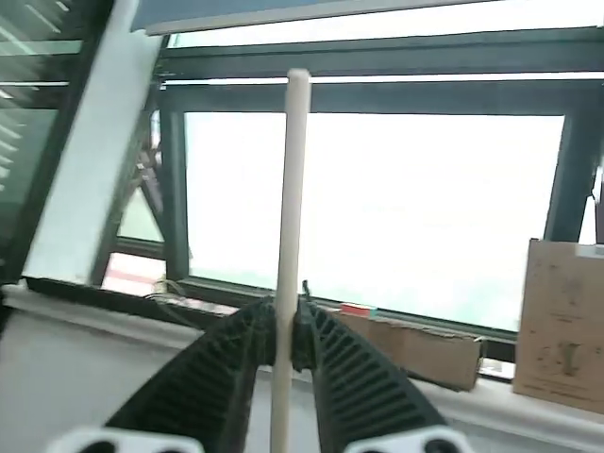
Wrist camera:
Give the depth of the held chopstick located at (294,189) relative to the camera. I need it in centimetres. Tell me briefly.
The depth is 12.2 centimeters.
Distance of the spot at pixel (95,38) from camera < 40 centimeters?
Nope
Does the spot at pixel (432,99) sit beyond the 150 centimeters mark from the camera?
Nope
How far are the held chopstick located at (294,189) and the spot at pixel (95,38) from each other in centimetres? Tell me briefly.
About 77.3 centimeters apart.
